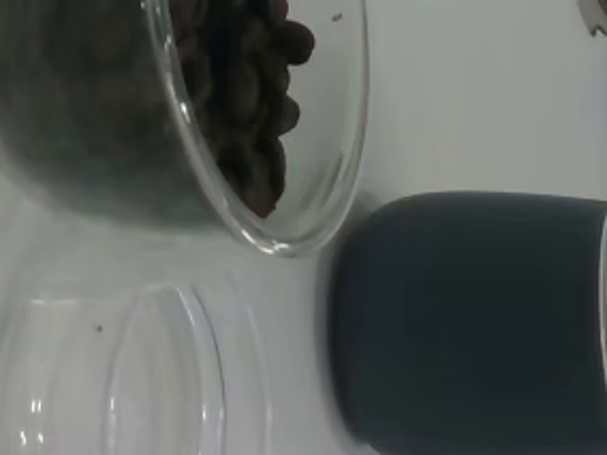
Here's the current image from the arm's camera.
Q: Farther one, the spot at pixel (x=33, y=289) or the spot at pixel (x=182, y=201)? Answer in a sentence.
A: It's the spot at pixel (x=33, y=289).
Q: distance camera the spot at pixel (x=394, y=176)
Answer in a sentence.
A: The depth is 49.1 centimetres.
Q: between the spot at pixel (x=283, y=146) and the spot at pixel (x=405, y=238) which is further from camera
Tell me briefly.
A: The spot at pixel (x=405, y=238).
Q: What depth does the camera see the spot at pixel (x=392, y=157) at? Tell me briefly.
A: Around 49.1 centimetres.
Q: Distance of the spot at pixel (x=255, y=385) from the lens? Tell me briefly.
A: Somewhere near 37.3 centimetres.
Q: If I drew a straight line from the spot at pixel (x=394, y=176) to the spot at pixel (x=283, y=146), how long would it be? Answer in a sentence.
A: My estimate is 25.1 centimetres.
